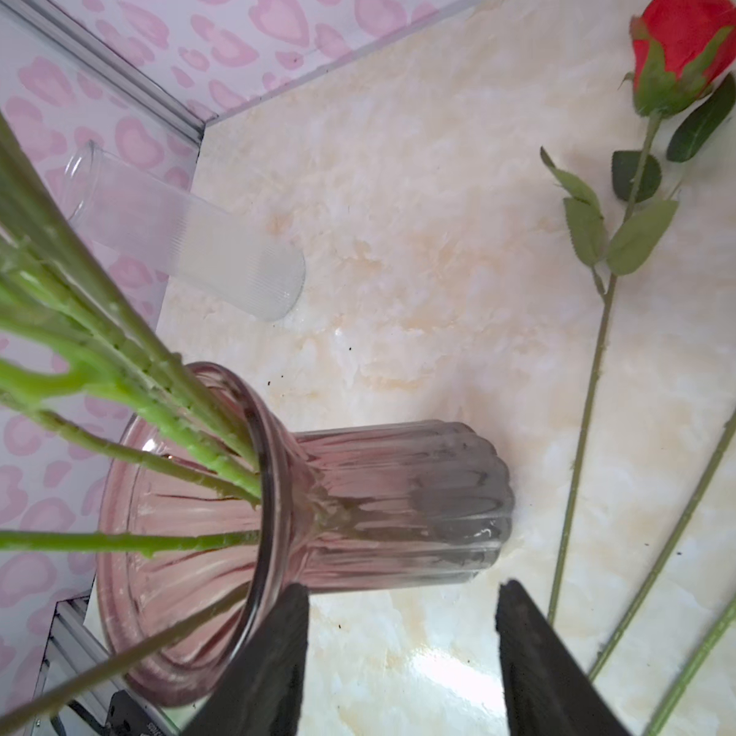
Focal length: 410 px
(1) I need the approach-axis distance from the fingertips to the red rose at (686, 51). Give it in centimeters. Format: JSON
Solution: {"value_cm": 22.8}
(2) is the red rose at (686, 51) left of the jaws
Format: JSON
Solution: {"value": false}
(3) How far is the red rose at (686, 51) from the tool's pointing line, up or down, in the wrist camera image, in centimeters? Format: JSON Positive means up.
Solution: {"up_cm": 13.5}
